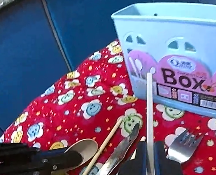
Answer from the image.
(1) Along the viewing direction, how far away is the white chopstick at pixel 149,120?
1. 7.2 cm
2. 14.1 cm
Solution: 2
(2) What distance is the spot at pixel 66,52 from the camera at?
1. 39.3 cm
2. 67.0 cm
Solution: 2
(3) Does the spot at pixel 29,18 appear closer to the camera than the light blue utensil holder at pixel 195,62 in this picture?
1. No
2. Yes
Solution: 1
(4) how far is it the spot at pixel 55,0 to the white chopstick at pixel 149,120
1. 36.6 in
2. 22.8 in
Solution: 2
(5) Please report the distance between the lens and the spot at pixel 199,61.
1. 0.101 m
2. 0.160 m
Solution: 2
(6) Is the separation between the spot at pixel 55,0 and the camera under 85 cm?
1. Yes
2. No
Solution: 1
